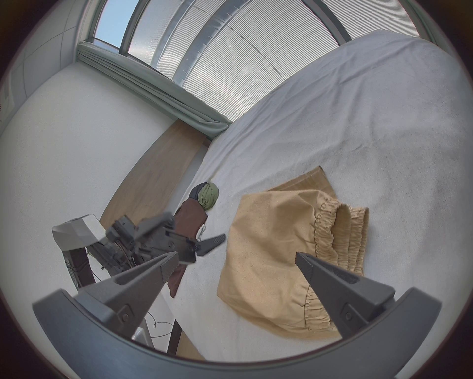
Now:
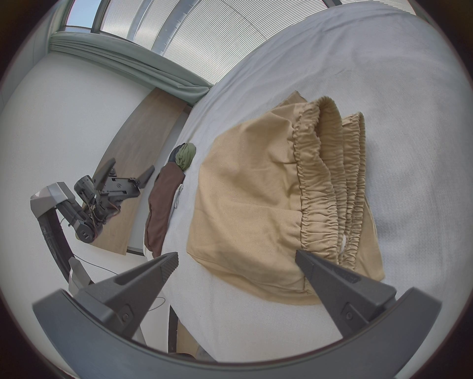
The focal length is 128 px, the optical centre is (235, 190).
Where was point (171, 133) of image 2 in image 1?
[190, 165]
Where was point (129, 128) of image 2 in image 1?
[151, 156]
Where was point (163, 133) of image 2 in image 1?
[183, 164]
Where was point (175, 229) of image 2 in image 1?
[197, 268]
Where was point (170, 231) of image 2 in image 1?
[191, 268]
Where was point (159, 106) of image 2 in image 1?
[180, 137]
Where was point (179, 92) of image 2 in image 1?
[200, 126]
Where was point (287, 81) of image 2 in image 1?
[309, 146]
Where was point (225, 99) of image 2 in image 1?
[247, 145]
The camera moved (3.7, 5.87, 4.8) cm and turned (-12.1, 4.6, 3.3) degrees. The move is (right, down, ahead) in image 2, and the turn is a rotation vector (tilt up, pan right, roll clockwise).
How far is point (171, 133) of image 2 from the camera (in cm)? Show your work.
Match in image 1: (190, 165)
Lens distortion: too large to triangulate
Depth: about 103.0 cm
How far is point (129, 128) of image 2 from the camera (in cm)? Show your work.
Match in image 1: (151, 156)
Lens distortion: too large to triangulate
Depth: about 78.3 cm
